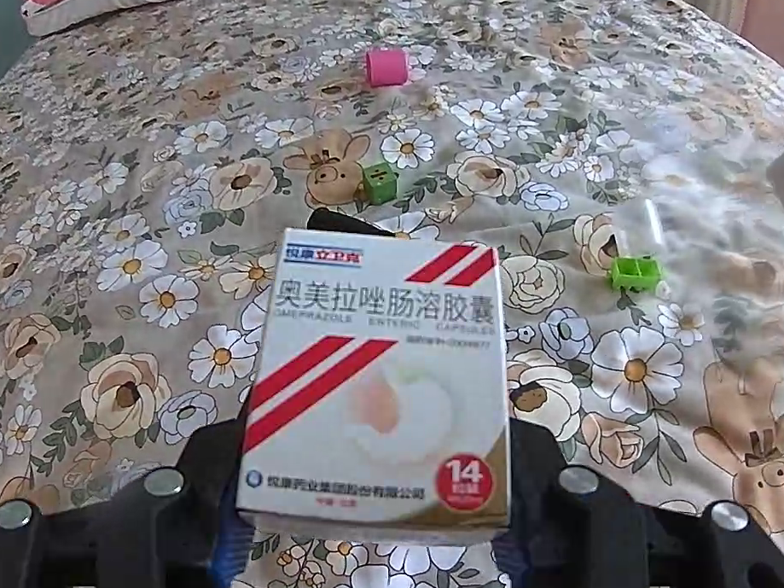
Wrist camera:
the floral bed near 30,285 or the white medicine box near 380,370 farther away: floral bed
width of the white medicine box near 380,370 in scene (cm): 4.3
